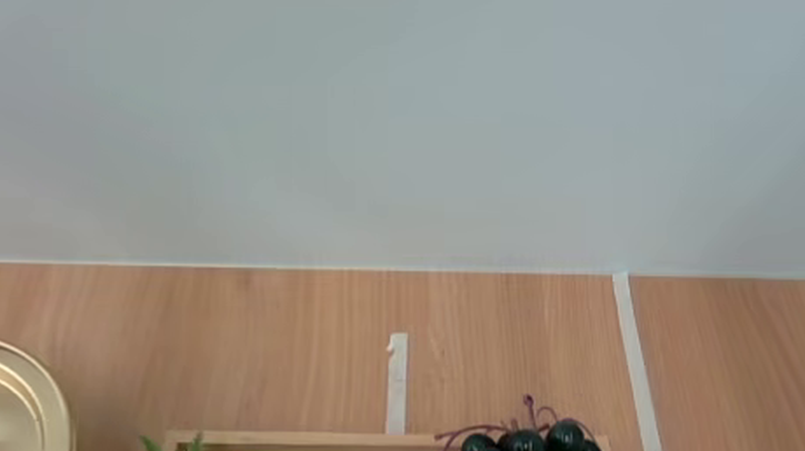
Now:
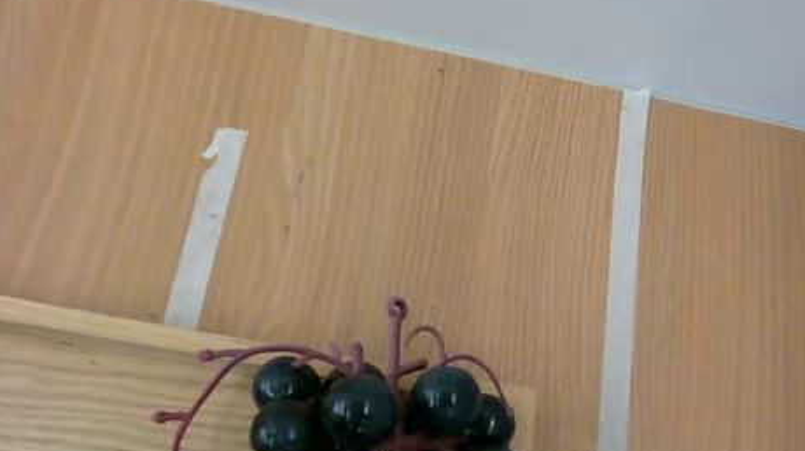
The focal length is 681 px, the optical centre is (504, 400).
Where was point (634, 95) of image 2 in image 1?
[619, 275]
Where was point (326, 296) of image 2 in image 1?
[472, 412]
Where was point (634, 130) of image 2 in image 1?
[623, 294]
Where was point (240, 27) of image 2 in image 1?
[391, 279]
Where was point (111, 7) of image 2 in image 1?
[320, 282]
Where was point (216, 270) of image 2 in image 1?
[408, 408]
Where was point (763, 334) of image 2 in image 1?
[729, 392]
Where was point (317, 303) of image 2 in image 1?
[468, 416]
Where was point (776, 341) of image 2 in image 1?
[737, 395]
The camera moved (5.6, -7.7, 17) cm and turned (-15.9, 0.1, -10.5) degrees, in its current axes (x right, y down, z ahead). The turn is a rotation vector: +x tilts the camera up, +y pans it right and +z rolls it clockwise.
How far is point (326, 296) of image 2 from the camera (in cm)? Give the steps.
Match in image 1: (472, 412)
Lens distortion: small
Corrected for the turn = (472, 412) rotated by (15.9, -0.1, 10.5) degrees = (486, 214)
Parallax in x = 486 - 326 = 160 px
Pixels from centre = 486 - 504 = -18 px
Depth = (focal length · move right - pixels from centre · move ahead) / parallax = (681 · 5.6 - (-18) · 17) / 160 = (3813.6 - (-306)) / 160 = 4119.6 / 160 = 25.7 cm
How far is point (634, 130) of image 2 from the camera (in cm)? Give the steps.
Match in image 1: (623, 294)
Lens distortion: small
Corrected for the turn = (623, 294) rotated by (15.9, -0.1, 10.5) degrees = (669, 114)
Parallax in x = 669 - 634 = 35 px
Pixels from centre = 669 - 504 = 165 px
Depth = (focal length · move right - pixels from centre · move ahead) / parallax = (681 · 5.6 - 165 · 17) / 35 = (3813.6 - 2805) / 35 = 1008.6 / 35 = 28.8 cm
